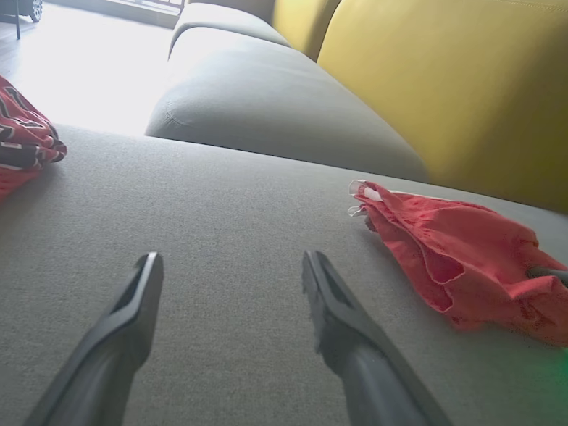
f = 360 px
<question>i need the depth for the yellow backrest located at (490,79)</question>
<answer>Around 680mm</answer>
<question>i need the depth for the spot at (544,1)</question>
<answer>Around 644mm</answer>
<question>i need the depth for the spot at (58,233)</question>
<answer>Around 236mm</answer>
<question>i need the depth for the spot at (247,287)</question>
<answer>Around 250mm</answer>
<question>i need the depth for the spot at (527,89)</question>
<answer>Around 643mm</answer>
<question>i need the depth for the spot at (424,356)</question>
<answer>Around 253mm</answer>
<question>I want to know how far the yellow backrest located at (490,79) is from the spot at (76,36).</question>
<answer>Around 2170mm</answer>
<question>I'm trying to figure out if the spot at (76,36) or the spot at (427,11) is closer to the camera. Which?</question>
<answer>The spot at (427,11)</answer>
